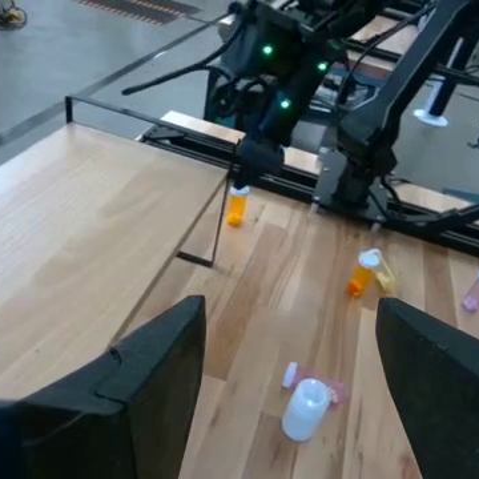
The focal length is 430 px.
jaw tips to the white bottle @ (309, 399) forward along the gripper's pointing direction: 0.22 m
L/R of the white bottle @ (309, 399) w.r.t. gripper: Right
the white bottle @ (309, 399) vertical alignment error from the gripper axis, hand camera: 0.21 m down
